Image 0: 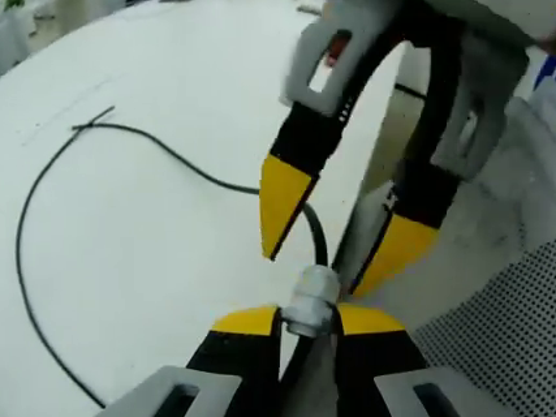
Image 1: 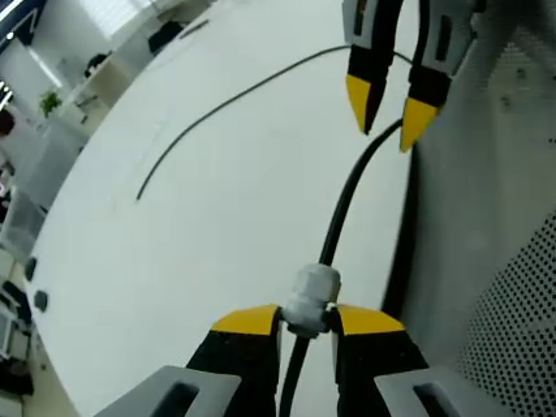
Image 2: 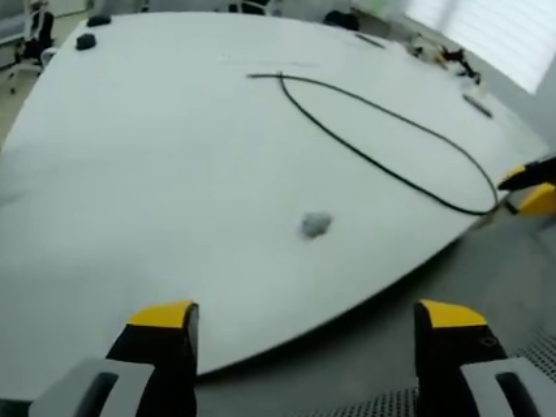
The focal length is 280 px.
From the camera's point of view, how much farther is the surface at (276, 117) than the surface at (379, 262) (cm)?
15.0
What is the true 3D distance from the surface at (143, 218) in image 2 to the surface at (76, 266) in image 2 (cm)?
9.2
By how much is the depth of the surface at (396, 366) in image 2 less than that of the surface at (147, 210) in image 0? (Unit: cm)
9.2
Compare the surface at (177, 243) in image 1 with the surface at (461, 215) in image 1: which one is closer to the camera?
surface at (461, 215) in image 1
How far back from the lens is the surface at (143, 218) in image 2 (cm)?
26.7
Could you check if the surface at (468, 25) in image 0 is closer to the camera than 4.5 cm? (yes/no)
no
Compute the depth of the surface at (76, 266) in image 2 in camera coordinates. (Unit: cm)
21.1
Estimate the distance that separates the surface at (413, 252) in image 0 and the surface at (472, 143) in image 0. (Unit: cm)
4.6
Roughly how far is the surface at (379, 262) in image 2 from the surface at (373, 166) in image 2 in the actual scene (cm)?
18.2
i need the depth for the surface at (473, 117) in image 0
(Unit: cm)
7.6
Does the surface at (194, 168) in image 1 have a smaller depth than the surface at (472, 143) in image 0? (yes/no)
no
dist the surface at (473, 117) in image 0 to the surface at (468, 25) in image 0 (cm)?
3.4
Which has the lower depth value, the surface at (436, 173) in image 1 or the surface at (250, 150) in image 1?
surface at (436, 173) in image 1
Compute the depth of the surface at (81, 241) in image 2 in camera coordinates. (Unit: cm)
22.8
